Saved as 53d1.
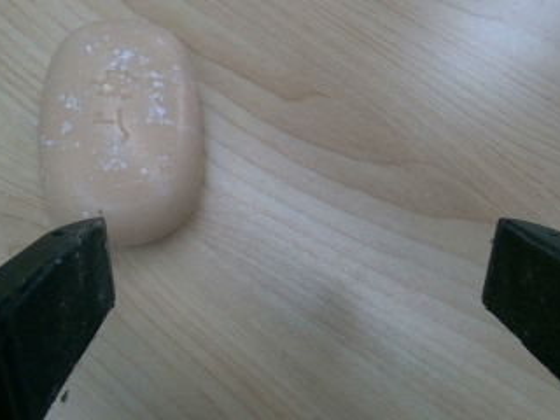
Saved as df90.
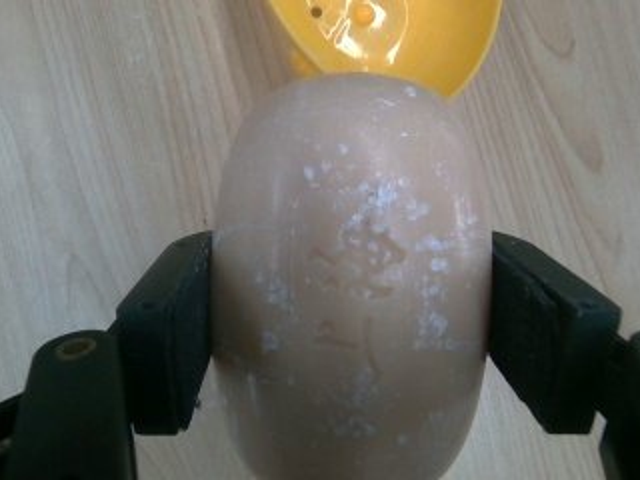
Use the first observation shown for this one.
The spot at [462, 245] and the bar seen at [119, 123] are 14 cm apart.
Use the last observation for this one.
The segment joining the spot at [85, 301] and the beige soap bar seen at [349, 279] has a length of 15 cm.
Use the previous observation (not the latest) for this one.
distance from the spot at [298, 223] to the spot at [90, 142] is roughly 8 cm
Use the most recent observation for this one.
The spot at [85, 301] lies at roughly 18 cm from the camera.
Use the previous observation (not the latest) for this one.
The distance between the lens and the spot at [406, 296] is 15 cm.
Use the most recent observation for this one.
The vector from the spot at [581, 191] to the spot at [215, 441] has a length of 19 cm.
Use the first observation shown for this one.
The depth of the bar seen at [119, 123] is 13 cm.
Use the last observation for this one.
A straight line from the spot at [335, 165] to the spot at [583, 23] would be 17 cm long.
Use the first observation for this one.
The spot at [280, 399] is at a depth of 13 cm.
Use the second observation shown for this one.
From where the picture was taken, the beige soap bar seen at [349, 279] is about 7 cm away.
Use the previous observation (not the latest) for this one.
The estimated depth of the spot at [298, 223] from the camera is 15 cm.
